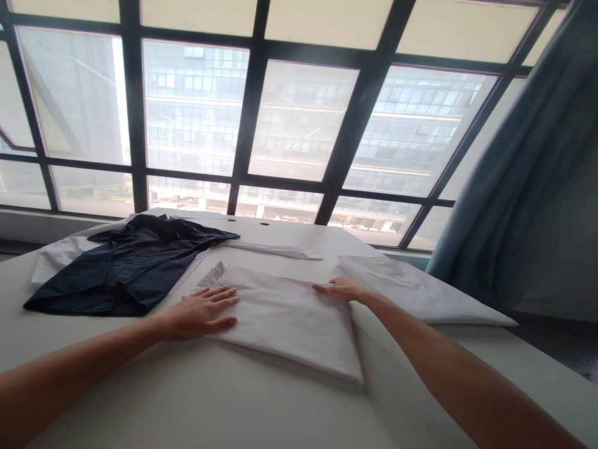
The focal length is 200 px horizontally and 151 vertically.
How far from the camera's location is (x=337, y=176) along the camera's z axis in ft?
5.751

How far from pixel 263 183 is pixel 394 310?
144.1 cm

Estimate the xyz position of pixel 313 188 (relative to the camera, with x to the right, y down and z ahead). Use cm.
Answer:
(9.5, -39.8, 174.5)

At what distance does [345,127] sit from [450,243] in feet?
4.808

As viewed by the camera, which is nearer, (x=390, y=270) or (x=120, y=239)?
(x=120, y=239)

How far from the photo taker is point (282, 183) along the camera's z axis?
5.477 ft

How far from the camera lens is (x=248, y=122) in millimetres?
1438

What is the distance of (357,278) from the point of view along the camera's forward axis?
2.114 ft

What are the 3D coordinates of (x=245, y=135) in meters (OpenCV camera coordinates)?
(-0.398, -0.884, 1.434)

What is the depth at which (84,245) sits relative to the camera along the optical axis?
457 mm

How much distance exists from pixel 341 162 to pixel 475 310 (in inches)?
56.66

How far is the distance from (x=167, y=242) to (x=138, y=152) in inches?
52.38

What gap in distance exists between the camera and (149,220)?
2.269ft

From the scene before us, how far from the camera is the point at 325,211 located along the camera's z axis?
1930mm

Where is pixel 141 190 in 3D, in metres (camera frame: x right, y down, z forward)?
(-1.377, -0.405, 1.466)

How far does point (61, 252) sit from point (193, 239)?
0.371 meters

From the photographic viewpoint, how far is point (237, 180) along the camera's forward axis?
1.511 meters

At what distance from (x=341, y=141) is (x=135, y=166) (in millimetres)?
1629

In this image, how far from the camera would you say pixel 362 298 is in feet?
1.434
